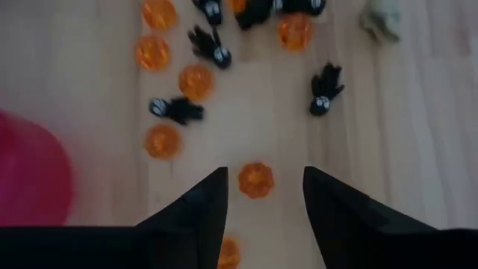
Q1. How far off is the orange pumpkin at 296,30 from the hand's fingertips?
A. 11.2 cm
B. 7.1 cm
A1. A

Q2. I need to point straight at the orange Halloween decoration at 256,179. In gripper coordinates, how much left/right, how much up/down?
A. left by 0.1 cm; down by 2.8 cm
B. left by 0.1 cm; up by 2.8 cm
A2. A

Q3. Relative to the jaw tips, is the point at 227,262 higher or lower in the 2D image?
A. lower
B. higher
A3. A

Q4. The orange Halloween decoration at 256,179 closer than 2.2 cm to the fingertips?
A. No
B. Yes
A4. A

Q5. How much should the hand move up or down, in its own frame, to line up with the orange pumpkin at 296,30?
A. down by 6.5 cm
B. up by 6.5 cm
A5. B

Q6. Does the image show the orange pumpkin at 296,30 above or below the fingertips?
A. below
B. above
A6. B

